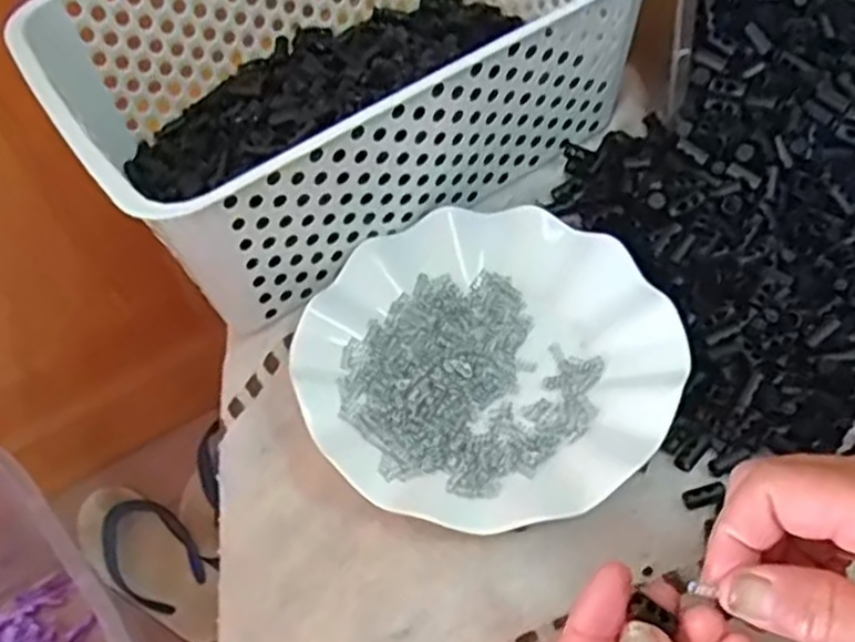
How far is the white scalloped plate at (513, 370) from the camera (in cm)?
41.2
